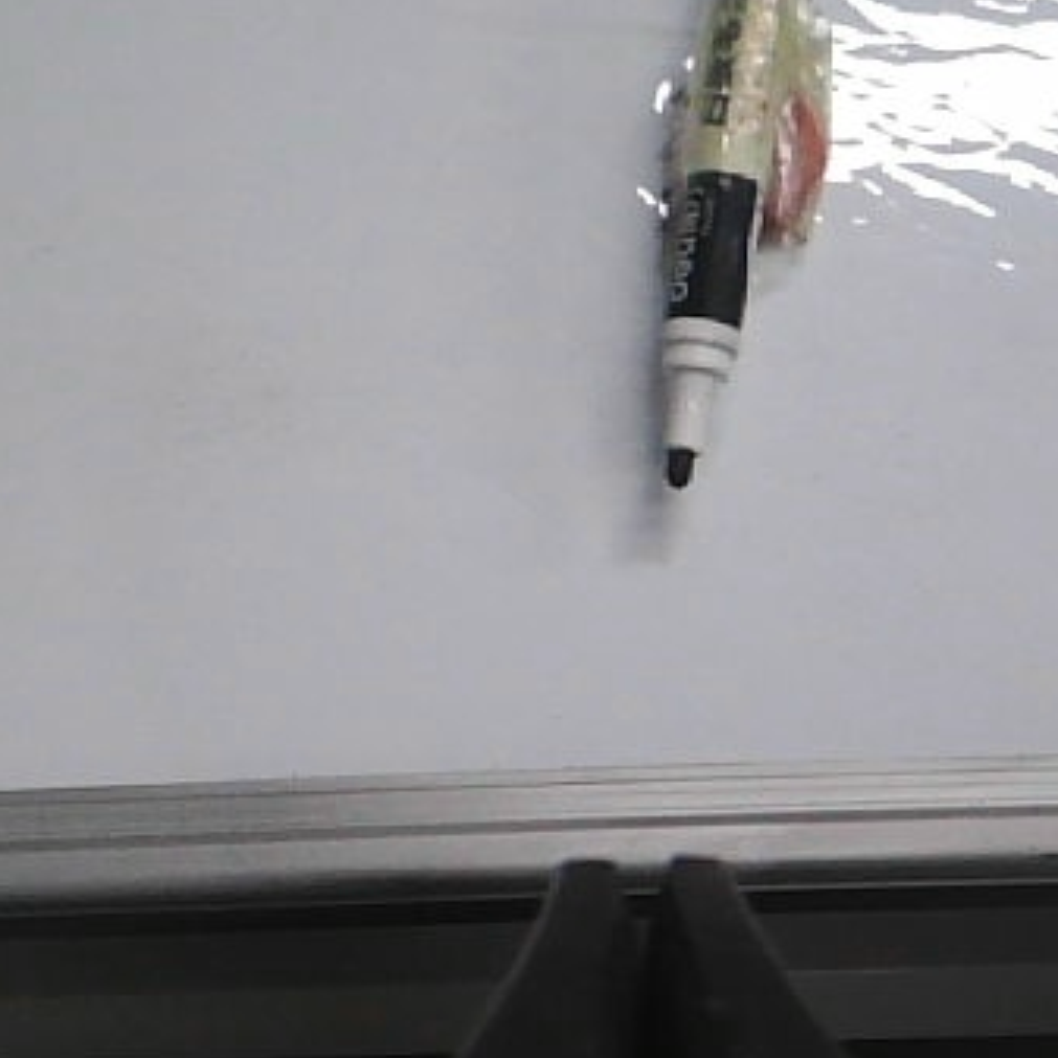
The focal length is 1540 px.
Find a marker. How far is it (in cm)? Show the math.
Position in the image: (739, 89)
Edge pixels: (678, 151), (770, 169)
Size in pixels = √((770 − 678)² + (169 − 151)²) = 94 px
Physical size ≈ 1.7 cm
Distance from the camera = focal length × physical size / size in pixels = 1540 × 1.7 / 94 = 27.9 cm
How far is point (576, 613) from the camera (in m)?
0.285
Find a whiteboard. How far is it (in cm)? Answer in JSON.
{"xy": [145, 224], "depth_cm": 30.1}
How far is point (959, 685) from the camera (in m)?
0.285
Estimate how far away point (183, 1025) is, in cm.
28.1
